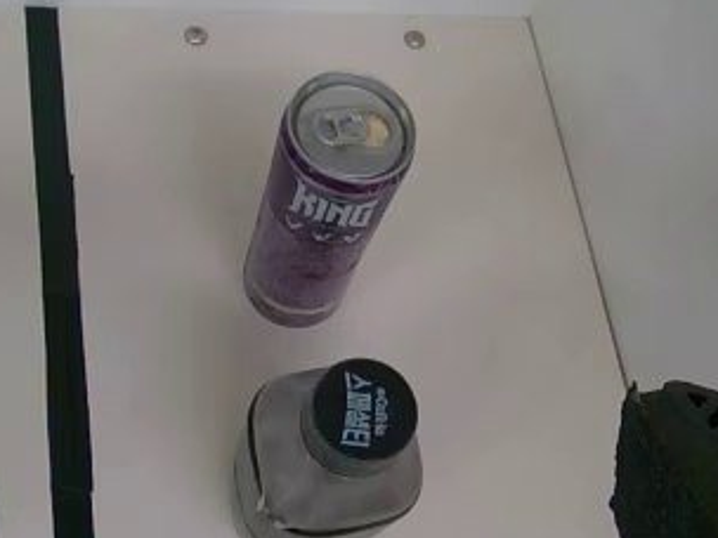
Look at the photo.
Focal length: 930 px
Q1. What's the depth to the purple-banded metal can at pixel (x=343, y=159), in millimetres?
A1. It's about 377 mm away.

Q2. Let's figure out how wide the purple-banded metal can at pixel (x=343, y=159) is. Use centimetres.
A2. It measures about 5.3 cm.

